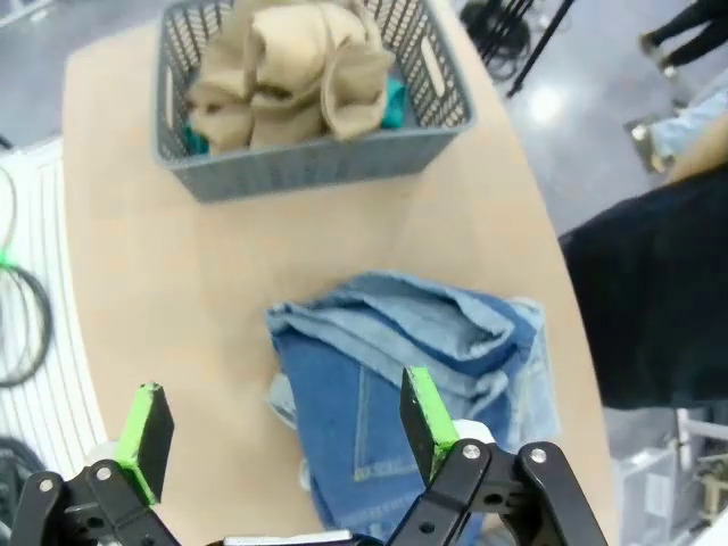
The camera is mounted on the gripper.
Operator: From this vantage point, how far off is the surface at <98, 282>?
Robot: About 405 mm from the camera.
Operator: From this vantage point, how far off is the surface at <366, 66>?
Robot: About 326 mm from the camera.
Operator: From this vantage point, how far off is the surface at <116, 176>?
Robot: About 429 mm from the camera.
